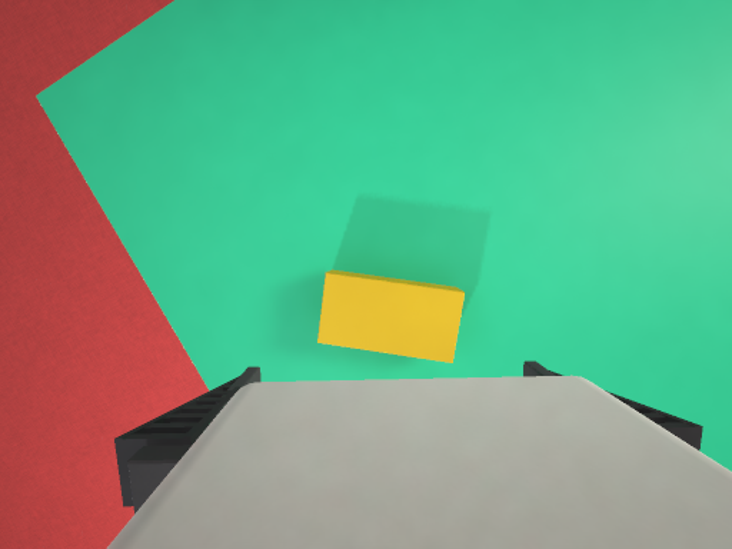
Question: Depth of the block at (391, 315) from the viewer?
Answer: Approximately 19.8 centimeters.

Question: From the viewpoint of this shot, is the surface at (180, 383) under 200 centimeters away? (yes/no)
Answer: Yes.

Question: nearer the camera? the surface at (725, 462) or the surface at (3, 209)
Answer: The surface at (725, 462).

